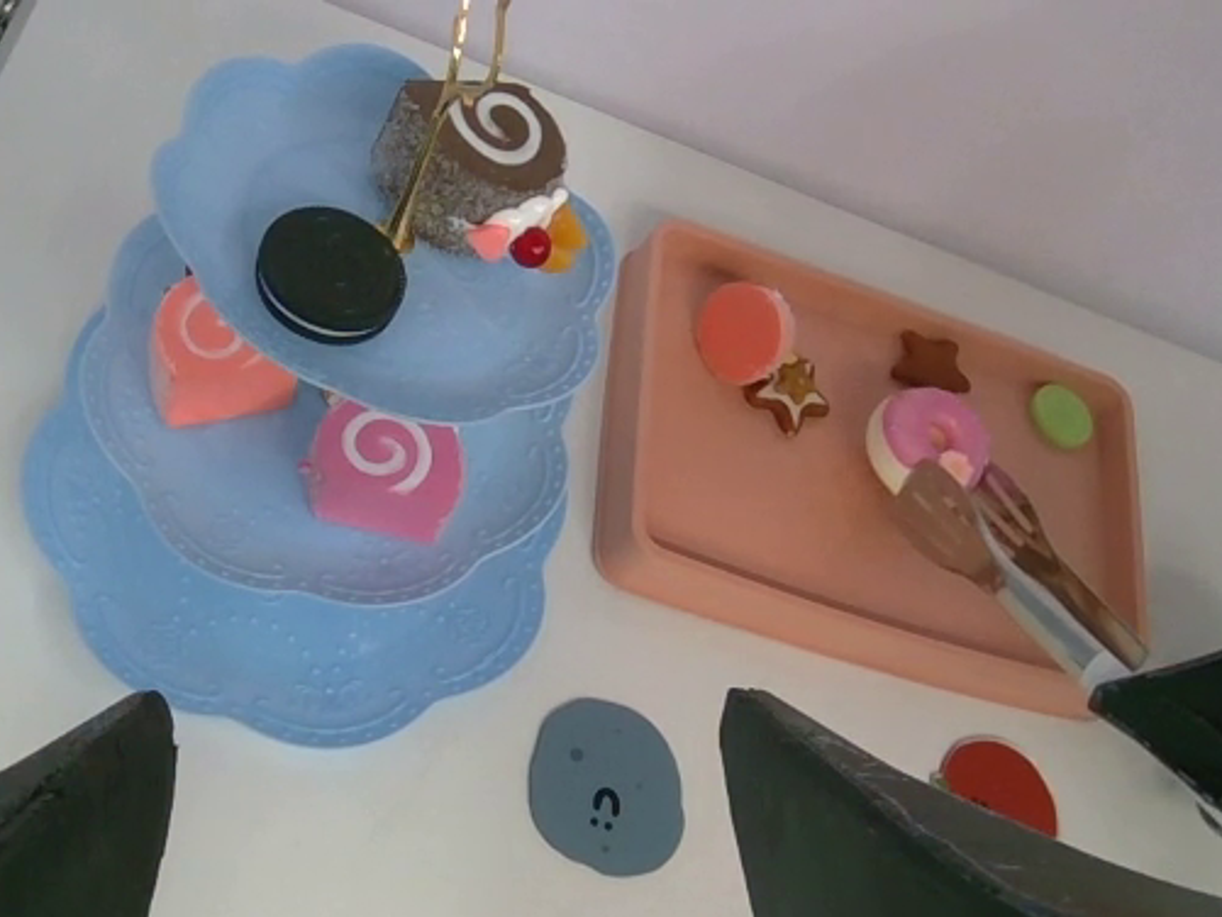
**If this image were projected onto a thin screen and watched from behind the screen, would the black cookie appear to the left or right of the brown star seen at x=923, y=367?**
right

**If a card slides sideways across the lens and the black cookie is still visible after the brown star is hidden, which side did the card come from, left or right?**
right

